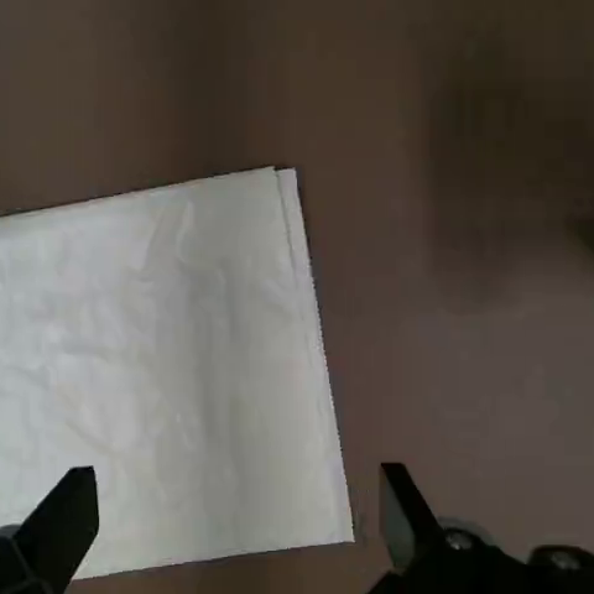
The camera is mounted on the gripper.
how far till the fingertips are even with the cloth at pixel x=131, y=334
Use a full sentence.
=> Depth-wise, along the approach, the cloth at pixel x=131, y=334 lies in front of the fingers by 40.4 cm.
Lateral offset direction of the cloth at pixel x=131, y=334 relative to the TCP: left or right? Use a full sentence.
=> To line up with the cloth at pixel x=131, y=334, the gripper must shift left.
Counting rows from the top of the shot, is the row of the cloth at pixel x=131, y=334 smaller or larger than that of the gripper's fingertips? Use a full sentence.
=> The row number is smaller for the cloth at pixel x=131, y=334.
